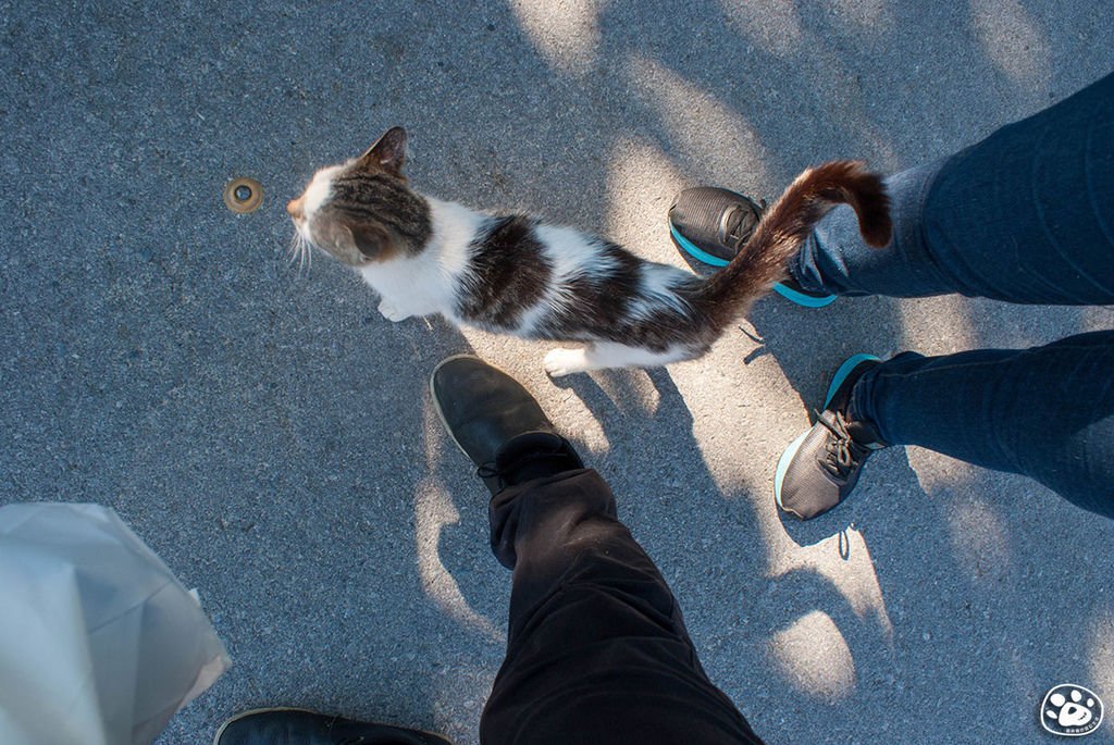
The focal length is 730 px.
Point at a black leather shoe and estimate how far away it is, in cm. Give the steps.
Pixel: (498, 424)
Opposite edges: (436, 367), (552, 474)
Size in the image = sqrt((552 - 436)^2 + (474 - 367)^2) = 158 px
Real size ≈ 18.7 cm
Depth = focal length * real size / size in the image = 730 * 18.7 / 158 = 86.4 cm
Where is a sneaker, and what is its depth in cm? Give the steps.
Pixel: (316, 731)
Opposite edges: (222, 727), (452, 744)
Size in the image = sqrt((452 - 222)^2 + (744 - 727)^2) = 231 px
Real size ≈ 26.3 cm
Depth = focal length * real size / size in the image = 730 * 26.3 / 231 = 83.1 cm
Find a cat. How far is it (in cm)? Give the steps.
Pixel: (558, 261)
Opposite edges: (305, 247), (883, 243)
Size in the image = sqrt((883 - 305)^2 + (247 - 243)^2) = 578 px
Real size ≈ 61.0 cm
Depth = focal length * real size / size in the image = 730 * 61.0 / 578 = 77.0 cm
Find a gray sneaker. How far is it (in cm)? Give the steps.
Pixel: (828, 450)
Opposite edges: (797, 517), (871, 356)
Size in the image = sqrt((871 - 797)^2 + (517 - 356)^2) = 177 px
Real size ≈ 22.1 cm
Depth = focal length * real size / size in the image = 730 * 22.1 / 177 = 91.1 cm
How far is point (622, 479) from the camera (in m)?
0.93
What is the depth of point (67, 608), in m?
0.57
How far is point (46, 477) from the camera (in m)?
0.85
